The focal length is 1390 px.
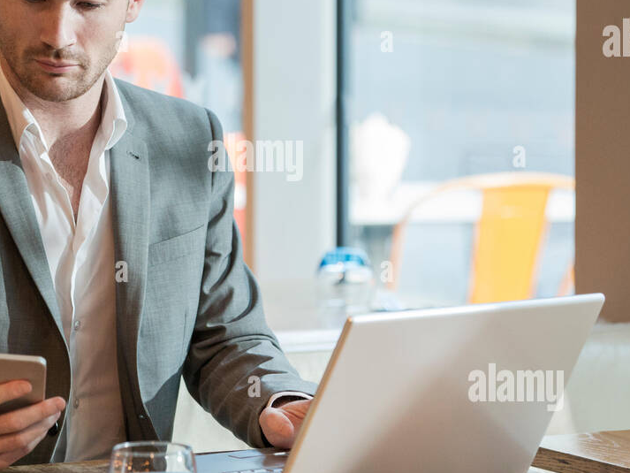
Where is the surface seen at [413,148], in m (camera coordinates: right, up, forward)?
(0.39, 0.35, 5.51)

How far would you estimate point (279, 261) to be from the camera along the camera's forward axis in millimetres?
4812

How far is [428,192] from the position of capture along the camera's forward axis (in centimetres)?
484

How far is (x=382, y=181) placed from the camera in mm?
5184

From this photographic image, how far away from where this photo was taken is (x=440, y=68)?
5.82m

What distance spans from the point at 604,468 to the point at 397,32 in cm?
418

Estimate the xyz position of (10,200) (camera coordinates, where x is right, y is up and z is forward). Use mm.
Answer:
(-382, 45, 1732)

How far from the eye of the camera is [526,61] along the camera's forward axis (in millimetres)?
6156

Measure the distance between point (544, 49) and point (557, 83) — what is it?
0.72 feet

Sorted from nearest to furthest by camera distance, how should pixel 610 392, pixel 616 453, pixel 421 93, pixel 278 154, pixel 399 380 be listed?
pixel 399 380 → pixel 616 453 → pixel 610 392 → pixel 278 154 → pixel 421 93

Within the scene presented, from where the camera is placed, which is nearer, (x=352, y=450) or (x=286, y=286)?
(x=352, y=450)

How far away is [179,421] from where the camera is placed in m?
2.26

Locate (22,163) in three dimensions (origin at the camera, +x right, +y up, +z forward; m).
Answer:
(-0.38, 0.10, 1.81)

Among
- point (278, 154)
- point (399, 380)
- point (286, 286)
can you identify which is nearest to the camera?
point (399, 380)

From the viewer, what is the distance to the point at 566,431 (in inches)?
96.1

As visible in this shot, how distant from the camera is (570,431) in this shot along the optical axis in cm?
246

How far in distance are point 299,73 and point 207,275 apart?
278cm

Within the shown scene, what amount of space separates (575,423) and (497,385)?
3.41ft

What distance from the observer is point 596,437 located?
6.39 ft

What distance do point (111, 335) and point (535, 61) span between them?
4536 millimetres

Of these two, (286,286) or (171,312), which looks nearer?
(171,312)

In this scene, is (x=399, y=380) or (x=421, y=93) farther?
(x=421, y=93)

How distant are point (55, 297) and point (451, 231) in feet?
11.1
